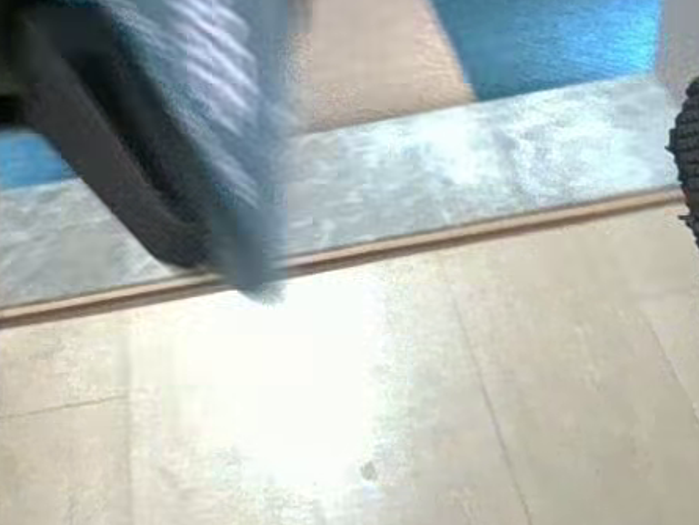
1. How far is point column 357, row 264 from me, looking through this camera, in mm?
The camera is 1260 millimetres from point column 357, row 264.
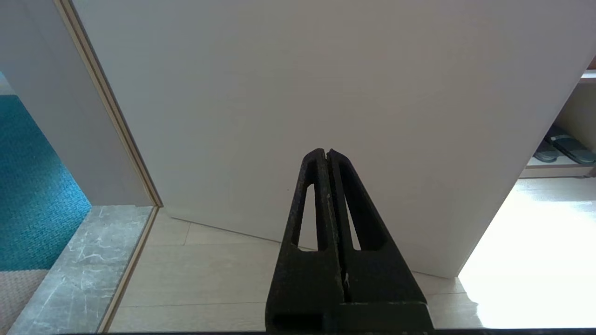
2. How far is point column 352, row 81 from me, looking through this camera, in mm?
The camera is 565 millimetres from point column 352, row 81.
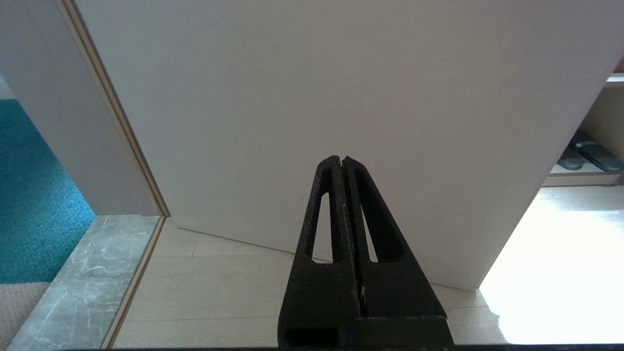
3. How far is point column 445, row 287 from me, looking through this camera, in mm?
The camera is 869 millimetres from point column 445, row 287.
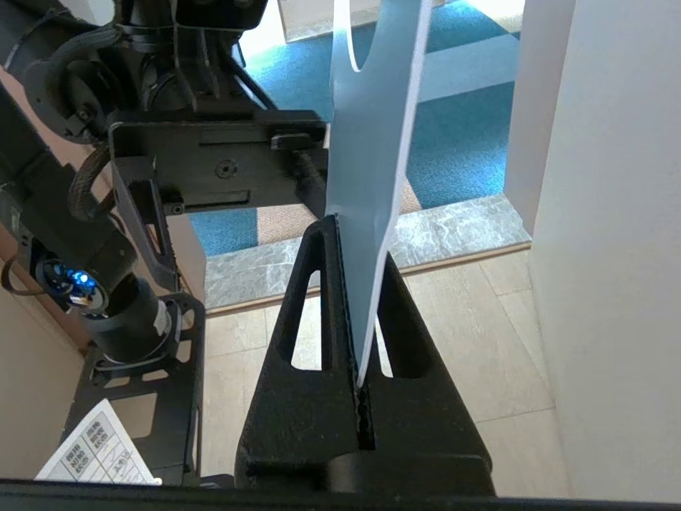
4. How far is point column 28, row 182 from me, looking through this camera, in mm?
The camera is 338 millimetres from point column 28, row 182.
